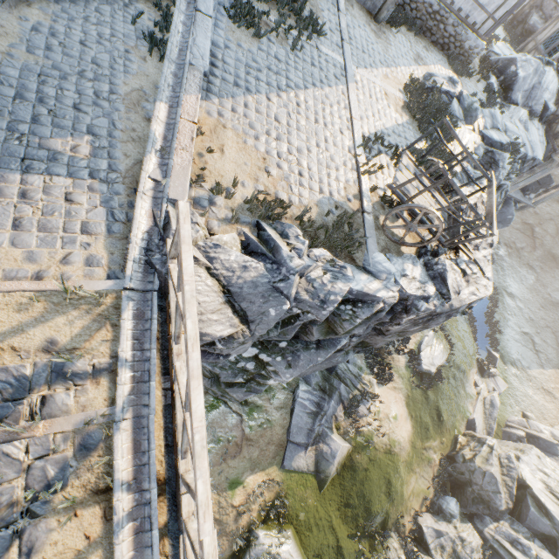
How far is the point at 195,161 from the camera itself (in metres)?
4.80

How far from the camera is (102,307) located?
135 inches

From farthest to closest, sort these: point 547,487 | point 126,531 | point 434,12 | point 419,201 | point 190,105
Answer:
point 547,487 > point 434,12 > point 419,201 > point 190,105 > point 126,531

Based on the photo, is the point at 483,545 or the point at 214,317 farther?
the point at 483,545

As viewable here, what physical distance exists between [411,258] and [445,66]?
10707mm

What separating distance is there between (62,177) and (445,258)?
7.40 metres

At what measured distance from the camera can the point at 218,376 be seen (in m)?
6.51

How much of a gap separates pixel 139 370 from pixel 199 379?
4.34ft

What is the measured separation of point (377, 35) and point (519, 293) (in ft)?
94.5

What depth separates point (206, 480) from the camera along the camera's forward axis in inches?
90.3

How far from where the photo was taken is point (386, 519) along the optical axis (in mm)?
12500

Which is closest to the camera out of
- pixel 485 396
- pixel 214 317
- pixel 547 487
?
pixel 214 317

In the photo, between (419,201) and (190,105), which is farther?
(419,201)

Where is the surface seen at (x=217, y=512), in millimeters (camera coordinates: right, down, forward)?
(-1993, 7534, 9047)

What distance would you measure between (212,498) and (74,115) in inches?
423

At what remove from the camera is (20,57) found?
473cm

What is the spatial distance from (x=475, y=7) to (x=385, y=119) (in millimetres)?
8054

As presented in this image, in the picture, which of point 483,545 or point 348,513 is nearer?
point 348,513

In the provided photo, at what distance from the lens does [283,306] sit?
4.59m

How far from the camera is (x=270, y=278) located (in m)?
4.48

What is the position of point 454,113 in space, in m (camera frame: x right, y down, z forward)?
(6.24, -5.93, 9.95)

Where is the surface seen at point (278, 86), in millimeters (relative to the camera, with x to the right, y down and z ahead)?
(-30, -4425, 6422)

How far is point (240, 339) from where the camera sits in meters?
4.37
